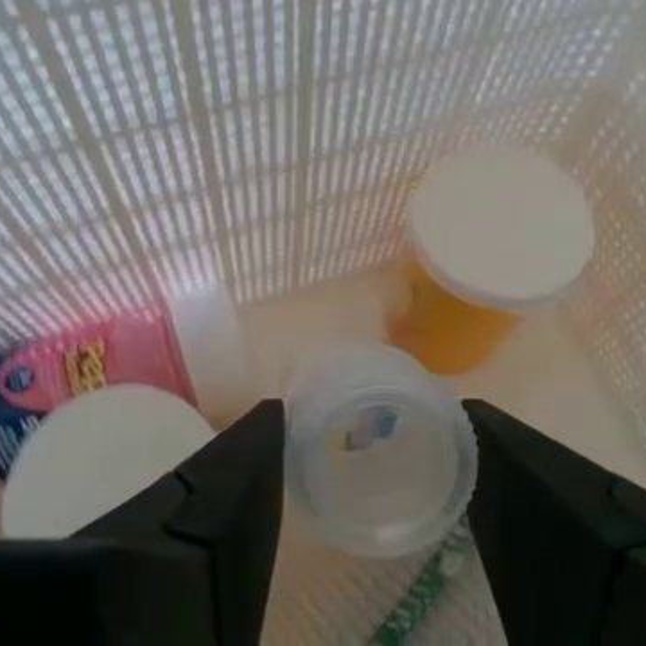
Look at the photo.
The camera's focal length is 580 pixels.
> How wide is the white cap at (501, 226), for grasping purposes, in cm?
Approx. 5.0 centimetres
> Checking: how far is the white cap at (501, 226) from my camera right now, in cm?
Approx. 15.4 centimetres
